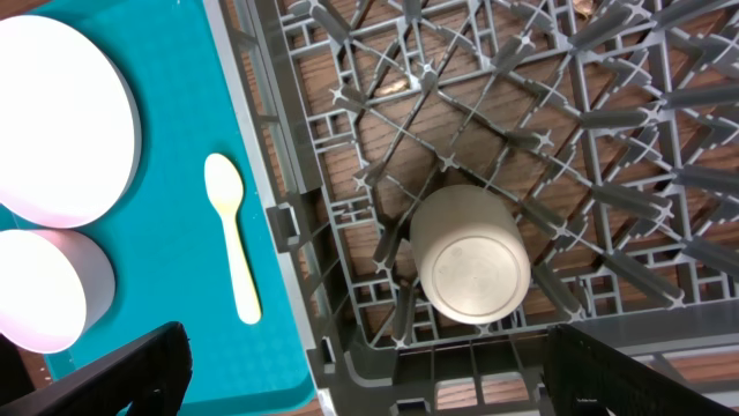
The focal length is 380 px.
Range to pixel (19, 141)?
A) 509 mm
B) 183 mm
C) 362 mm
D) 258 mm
C
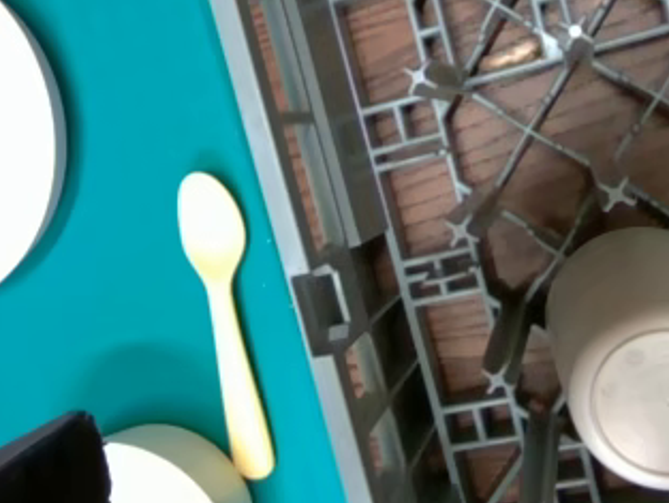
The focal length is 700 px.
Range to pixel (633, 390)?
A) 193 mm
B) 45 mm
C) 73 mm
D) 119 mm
A
